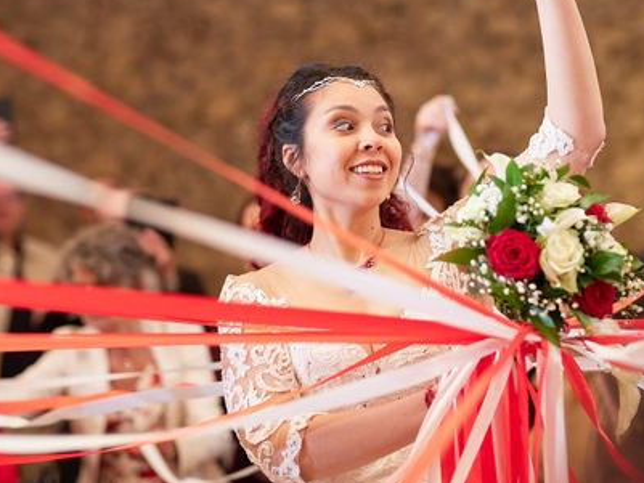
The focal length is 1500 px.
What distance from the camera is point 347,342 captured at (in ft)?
8.65

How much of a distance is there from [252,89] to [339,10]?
0.72m

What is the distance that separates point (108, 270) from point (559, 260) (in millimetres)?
2569

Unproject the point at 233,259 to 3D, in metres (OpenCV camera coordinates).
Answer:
(-0.51, 0.10, 8.62)

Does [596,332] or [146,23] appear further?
[146,23]

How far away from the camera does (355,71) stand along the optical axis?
312 cm

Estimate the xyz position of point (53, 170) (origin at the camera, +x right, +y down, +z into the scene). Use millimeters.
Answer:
(-356, -94, 1985)

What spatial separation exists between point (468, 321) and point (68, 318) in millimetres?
2973

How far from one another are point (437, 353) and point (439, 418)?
258 millimetres

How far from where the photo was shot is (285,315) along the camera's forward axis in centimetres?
252

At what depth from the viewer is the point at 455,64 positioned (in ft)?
29.3

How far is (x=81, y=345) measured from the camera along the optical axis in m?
2.61

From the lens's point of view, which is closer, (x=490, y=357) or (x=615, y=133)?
(x=490, y=357)

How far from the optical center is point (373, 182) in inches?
115

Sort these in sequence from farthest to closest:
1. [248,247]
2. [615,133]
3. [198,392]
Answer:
[615,133] > [198,392] > [248,247]

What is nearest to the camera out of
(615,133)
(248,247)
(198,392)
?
(248,247)

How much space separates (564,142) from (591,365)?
42 cm

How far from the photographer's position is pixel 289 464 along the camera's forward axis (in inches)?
107

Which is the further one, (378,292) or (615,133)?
(615,133)

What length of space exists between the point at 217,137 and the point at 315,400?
6388 millimetres

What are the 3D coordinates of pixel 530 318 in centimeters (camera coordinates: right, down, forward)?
(36, 13, 261)

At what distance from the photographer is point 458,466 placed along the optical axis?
2645 millimetres

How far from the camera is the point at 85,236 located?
4972 millimetres
